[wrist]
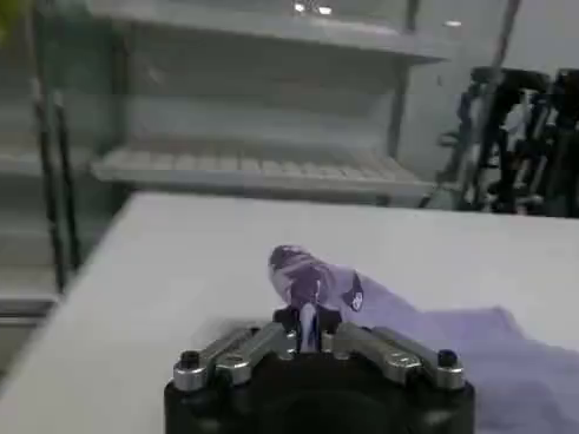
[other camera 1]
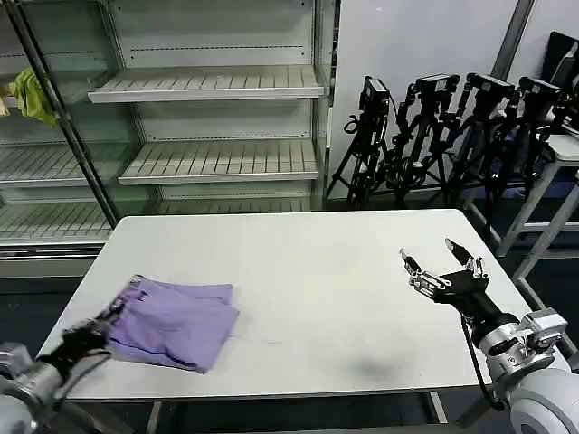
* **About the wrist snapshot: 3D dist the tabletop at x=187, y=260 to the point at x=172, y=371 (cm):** 17
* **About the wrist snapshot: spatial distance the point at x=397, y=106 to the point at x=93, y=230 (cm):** 103
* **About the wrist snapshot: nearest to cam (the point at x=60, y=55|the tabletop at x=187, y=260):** tabletop at x=187, y=260
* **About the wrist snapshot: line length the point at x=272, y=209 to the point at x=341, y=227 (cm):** 11
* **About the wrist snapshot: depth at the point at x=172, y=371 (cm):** 29
